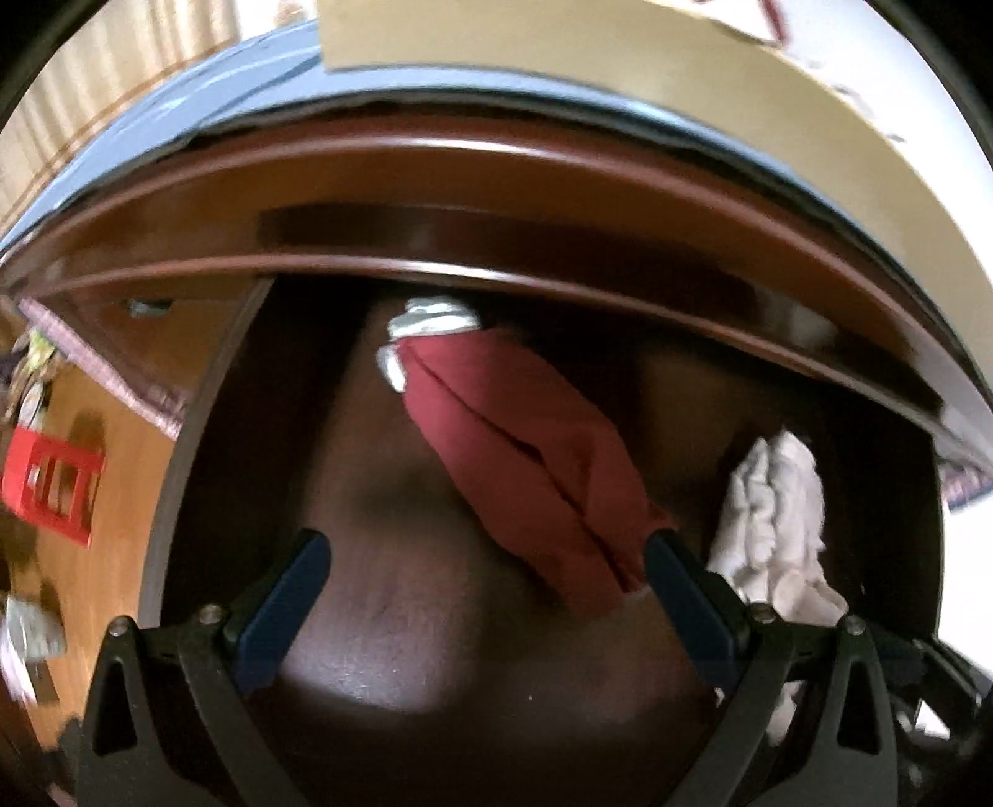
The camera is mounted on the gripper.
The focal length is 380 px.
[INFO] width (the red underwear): 0.063 meters
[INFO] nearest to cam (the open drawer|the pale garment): The pale garment
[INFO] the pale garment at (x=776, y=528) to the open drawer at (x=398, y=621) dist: 0.167 meters
